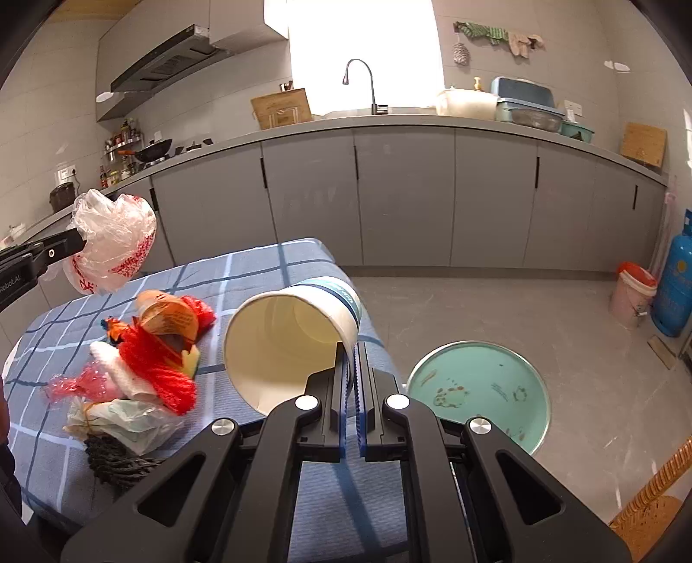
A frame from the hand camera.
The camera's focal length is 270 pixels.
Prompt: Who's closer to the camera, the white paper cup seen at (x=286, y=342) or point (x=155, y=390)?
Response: It looks like the white paper cup seen at (x=286, y=342) is nearer.

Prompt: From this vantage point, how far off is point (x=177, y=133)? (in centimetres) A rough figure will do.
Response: Roughly 156 centimetres from the viewpoint.

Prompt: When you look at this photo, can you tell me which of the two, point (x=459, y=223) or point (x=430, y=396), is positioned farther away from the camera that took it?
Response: point (x=459, y=223)

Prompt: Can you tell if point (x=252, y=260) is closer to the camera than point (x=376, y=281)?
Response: Yes

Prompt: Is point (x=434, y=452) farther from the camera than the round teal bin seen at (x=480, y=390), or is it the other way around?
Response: The round teal bin seen at (x=480, y=390) is further away.

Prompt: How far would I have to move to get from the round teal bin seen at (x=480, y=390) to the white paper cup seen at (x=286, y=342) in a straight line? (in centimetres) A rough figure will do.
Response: I'd say 41 centimetres.

